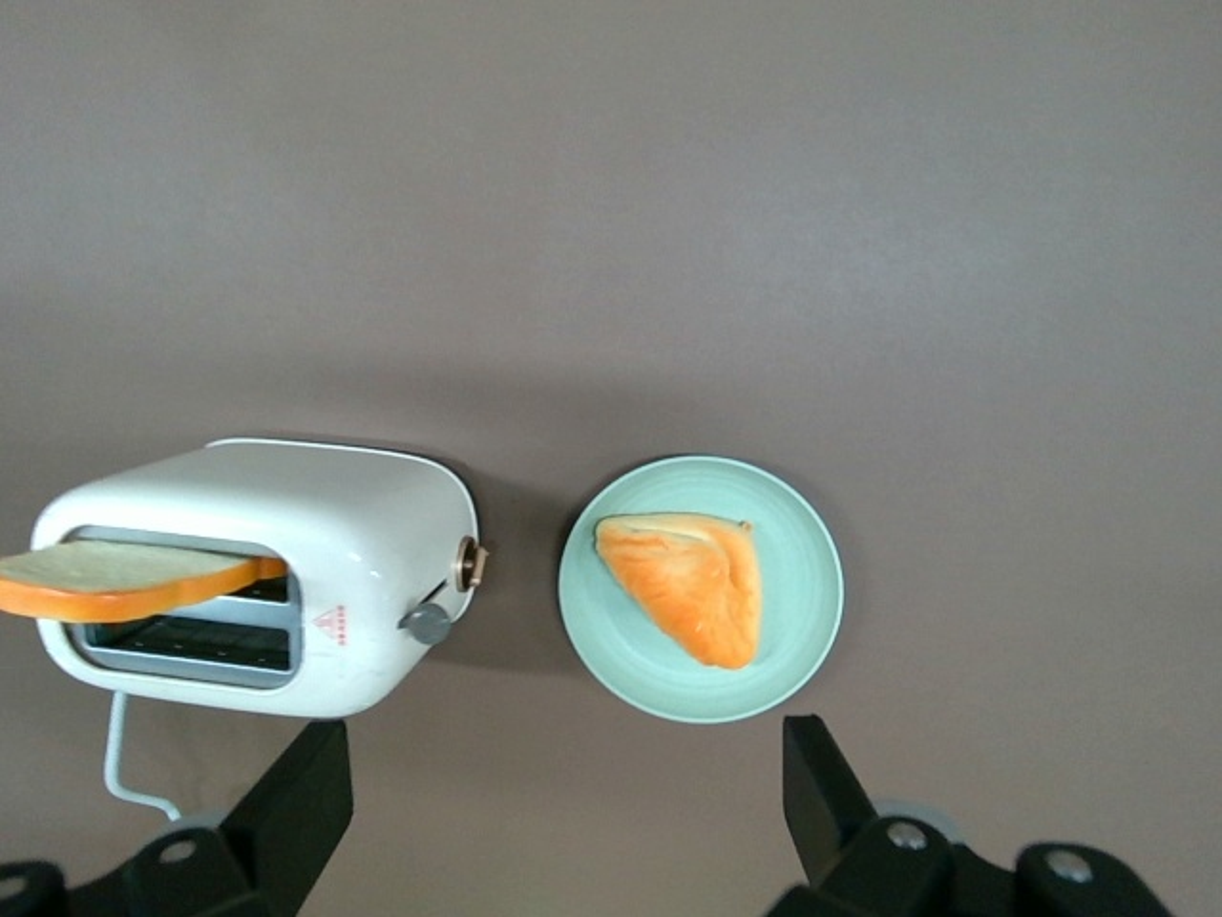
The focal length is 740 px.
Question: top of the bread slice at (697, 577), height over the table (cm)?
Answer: 4.8 cm

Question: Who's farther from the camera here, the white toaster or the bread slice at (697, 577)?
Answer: The bread slice

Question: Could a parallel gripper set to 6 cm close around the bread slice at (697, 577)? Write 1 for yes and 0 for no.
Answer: 0

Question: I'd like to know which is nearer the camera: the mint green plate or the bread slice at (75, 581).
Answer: The bread slice

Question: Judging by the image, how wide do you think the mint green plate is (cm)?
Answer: 20.1 cm

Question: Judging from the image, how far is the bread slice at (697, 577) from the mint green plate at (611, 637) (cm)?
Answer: 9.6 cm

